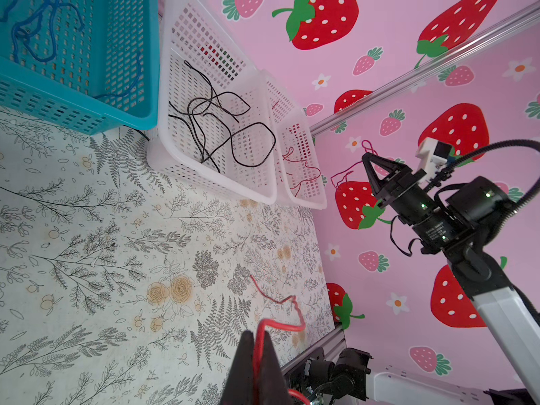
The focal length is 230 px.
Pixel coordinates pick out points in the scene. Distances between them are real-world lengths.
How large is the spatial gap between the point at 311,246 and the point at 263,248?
0.291m

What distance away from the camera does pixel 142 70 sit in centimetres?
29.0

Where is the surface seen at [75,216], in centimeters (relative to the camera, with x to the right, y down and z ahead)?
(-23.5, 1.5, 25.8)

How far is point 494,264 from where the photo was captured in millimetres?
368

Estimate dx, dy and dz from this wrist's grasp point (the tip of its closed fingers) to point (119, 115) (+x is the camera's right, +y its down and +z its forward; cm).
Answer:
(-15.1, -14.0, 14.0)

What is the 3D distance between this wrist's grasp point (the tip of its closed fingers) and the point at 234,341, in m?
0.366

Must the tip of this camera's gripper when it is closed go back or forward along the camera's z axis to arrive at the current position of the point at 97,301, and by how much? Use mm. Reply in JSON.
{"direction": "forward", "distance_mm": 160}

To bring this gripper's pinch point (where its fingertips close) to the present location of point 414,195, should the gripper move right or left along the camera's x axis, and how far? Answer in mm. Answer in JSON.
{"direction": "right", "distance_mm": 262}

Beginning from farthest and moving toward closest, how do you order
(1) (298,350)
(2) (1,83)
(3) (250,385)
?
(1) (298,350) → (2) (1,83) → (3) (250,385)

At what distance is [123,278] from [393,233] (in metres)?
0.781

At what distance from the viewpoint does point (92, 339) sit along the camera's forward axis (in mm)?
238

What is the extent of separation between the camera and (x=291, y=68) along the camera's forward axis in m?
0.715

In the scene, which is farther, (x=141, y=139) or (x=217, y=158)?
(x=217, y=158)

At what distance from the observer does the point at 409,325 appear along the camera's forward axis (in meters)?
0.714

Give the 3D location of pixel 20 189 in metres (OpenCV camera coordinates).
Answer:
(-0.266, -0.014, 0.225)

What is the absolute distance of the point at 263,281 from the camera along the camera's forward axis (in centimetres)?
52.0

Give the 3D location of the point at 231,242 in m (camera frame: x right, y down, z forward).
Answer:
(-0.083, 0.080, 0.469)

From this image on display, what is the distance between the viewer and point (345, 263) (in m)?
0.853

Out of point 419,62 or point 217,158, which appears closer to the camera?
point 217,158

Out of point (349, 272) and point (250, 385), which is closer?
point (250, 385)

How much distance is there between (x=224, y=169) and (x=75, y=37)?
0.988 ft

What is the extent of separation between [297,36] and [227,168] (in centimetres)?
39.8

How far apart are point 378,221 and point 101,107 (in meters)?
0.819

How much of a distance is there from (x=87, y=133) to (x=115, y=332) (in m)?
0.239

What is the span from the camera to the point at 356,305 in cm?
80.9

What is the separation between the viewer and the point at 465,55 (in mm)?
753

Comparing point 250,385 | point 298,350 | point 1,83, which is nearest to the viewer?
point 250,385
